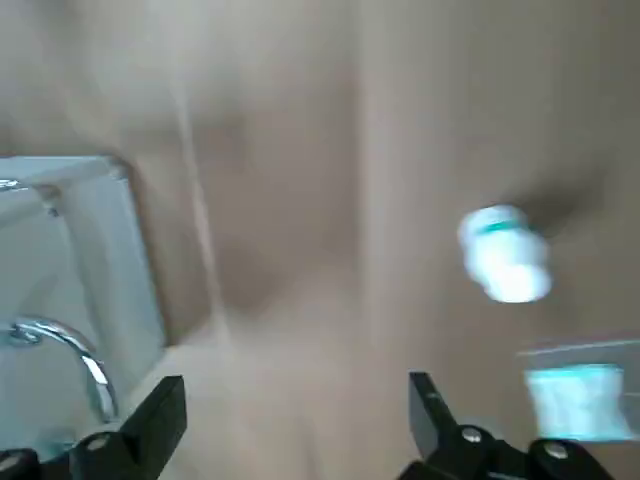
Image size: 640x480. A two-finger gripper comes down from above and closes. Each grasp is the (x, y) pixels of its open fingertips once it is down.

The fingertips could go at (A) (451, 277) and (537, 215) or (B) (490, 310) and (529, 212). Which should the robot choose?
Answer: B

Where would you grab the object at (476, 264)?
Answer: [[479, 306], [531, 213]]

